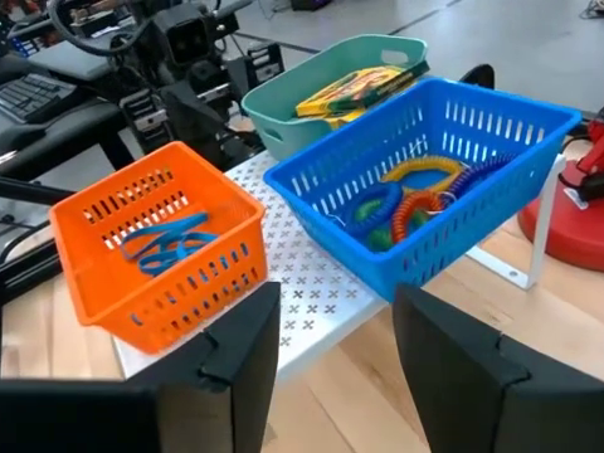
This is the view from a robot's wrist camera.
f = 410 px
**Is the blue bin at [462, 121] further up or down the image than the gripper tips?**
Up

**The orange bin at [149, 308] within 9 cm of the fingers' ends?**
No

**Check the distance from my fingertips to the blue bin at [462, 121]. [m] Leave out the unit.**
0.227

